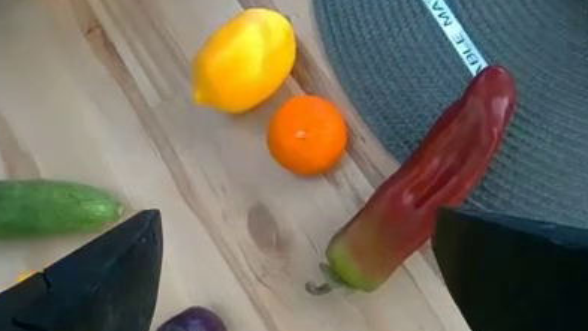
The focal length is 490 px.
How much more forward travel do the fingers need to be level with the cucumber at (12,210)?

16.9 cm

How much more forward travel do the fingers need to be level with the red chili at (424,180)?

12.0 cm

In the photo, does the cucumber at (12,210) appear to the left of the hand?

yes

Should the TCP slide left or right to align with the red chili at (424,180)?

right

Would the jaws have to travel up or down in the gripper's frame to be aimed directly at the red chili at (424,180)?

down

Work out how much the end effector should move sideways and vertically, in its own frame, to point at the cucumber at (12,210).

left: 16.0 cm, then down: 8.7 cm

